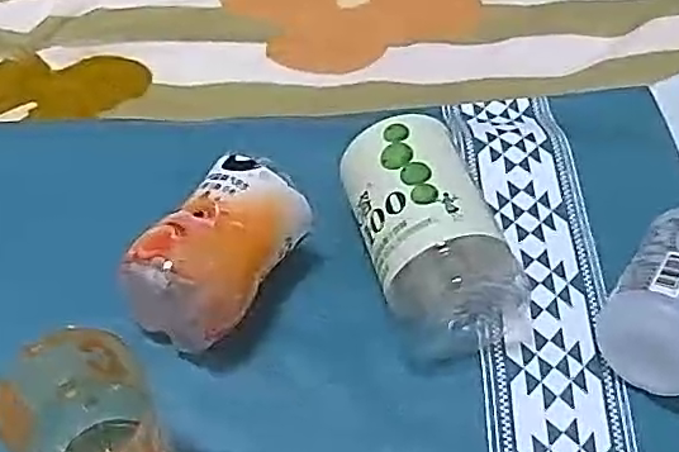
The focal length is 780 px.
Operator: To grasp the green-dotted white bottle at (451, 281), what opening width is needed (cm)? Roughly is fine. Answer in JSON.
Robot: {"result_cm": 6}
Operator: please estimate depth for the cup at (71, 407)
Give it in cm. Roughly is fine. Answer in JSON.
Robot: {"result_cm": 26}
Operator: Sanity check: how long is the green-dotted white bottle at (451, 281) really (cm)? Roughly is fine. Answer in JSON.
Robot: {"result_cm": 12}
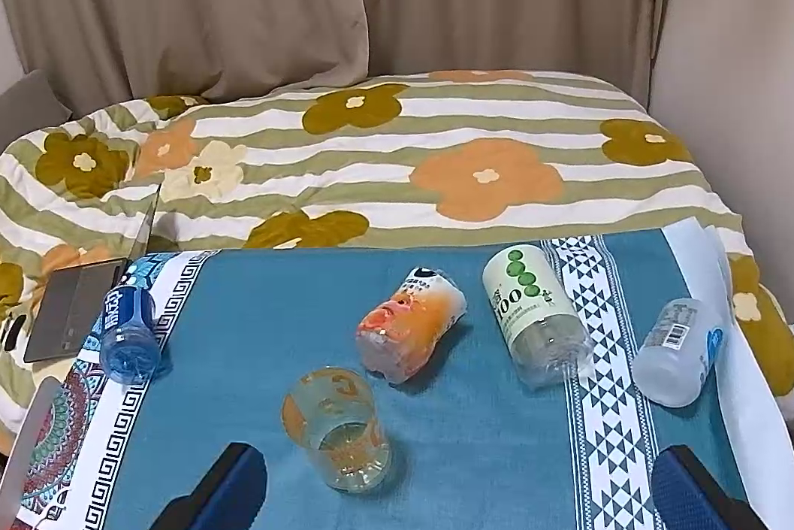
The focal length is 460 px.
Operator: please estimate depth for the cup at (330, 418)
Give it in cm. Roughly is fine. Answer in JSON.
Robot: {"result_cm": 28}
